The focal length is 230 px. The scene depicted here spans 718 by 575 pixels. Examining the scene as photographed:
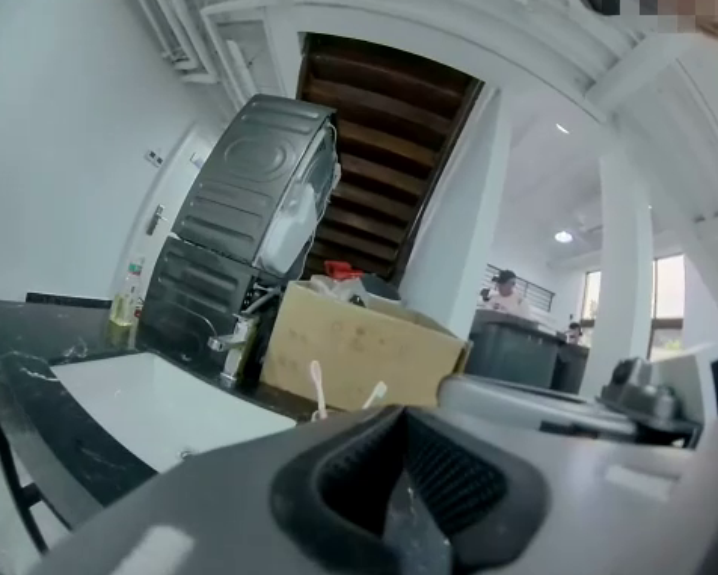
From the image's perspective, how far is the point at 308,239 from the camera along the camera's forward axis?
127.6 centimetres

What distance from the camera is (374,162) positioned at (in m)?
1.885

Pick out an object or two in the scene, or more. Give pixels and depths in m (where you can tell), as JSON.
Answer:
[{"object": "grey tilted machine", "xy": [249, 231], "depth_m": 0.924}, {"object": "sink", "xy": [159, 414]}, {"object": "large cardboard box", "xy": [361, 347], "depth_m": 0.587}]

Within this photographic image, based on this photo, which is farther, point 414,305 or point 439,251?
point 414,305

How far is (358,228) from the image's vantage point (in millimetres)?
2329

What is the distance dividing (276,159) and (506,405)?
3.838ft

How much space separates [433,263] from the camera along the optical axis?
142.7 centimetres

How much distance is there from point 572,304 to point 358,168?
285.1cm

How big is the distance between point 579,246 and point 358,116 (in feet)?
8.908

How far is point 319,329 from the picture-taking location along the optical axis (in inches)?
23.59

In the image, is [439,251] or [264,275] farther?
[439,251]

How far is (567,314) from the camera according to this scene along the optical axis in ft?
6.541

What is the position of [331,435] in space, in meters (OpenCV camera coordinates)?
(-0.012, 0.057, 0.080)

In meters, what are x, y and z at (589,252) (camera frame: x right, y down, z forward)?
(2.690, -0.442, 1.874)

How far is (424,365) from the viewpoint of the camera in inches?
22.94

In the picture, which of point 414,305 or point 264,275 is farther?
point 414,305

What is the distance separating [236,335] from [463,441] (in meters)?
0.604

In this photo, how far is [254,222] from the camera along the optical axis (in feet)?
3.042
